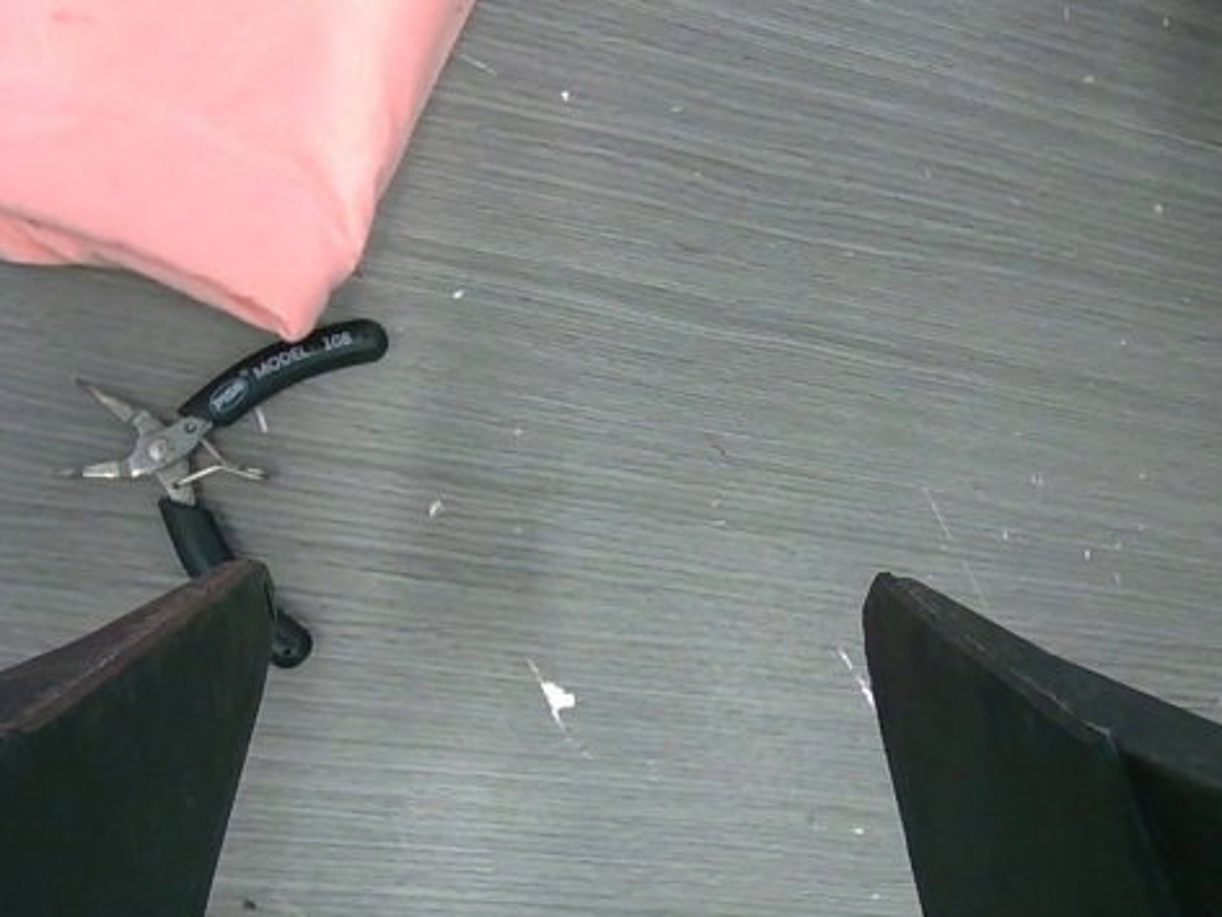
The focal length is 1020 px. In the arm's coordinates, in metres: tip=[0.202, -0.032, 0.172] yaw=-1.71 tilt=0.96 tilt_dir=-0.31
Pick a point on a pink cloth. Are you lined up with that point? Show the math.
Pink cloth: at (156, 60)
Spot straight below the gripper: (444, 559)
Offset right in the picture: about -0.081 m
Offset up in the picture: about 0.129 m
Picture right, in the arm's axes = (cos(yaw), sin(yaw)) = (cos(-1.71), sin(-1.71)) = (-0.139, -0.990)
Picture up, in the arm's axes = (-sin(yaw), cos(yaw)) = (0.990, -0.139)
Move = offset right * picture right + offset up * picture up = -0.081 * (-0.139, -0.990) + 0.129 * (0.990, -0.139) = (0.139, 0.062) m
Target = tip + move = (0.202, -0.032) + (0.139, 0.062) = (0.341, 0.030) m
Distance to move = sqrt(0.139^2 + 0.062^2) = 0.152 m
Lined up (within 0.02 m)? 0.152 >= 0.02, so no
